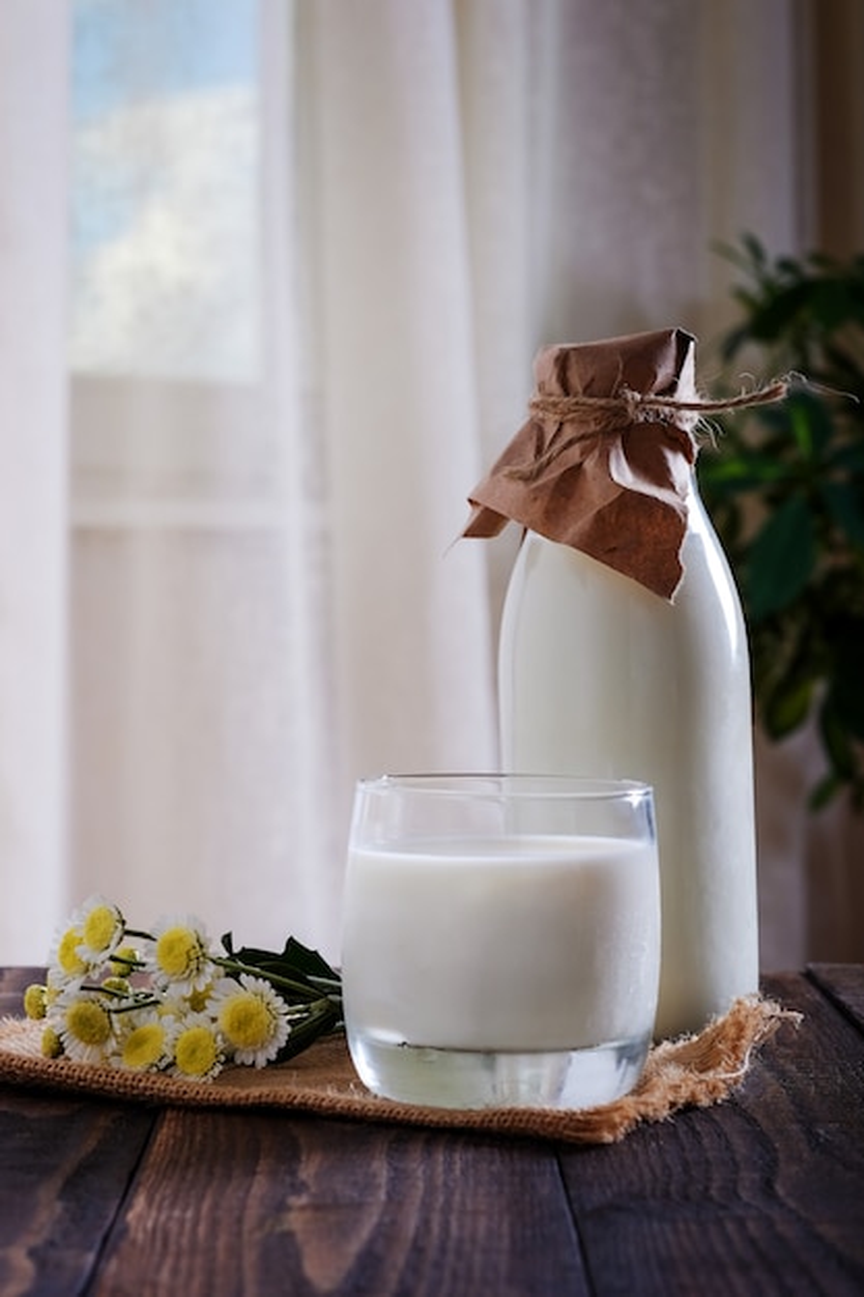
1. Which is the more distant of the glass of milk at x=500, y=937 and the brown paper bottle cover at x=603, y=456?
brown paper bottle cover
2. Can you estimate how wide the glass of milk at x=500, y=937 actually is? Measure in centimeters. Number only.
8.8
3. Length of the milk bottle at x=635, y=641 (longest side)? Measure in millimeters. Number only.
216
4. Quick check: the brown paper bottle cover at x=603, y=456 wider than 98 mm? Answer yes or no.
No
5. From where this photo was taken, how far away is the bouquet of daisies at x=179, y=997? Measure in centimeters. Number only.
74.0
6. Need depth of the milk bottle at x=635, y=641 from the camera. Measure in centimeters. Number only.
79.1
